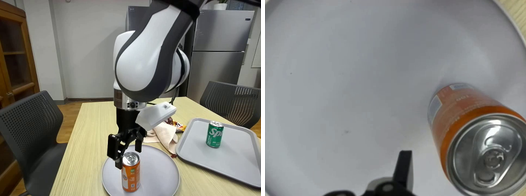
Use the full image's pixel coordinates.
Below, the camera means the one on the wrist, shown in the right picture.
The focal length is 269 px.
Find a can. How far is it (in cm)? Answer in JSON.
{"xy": [450, 111], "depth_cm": 17.2}
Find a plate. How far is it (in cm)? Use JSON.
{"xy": [325, 92], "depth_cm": 23.5}
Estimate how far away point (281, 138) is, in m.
0.242
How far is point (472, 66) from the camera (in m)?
0.238
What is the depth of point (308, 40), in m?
0.221
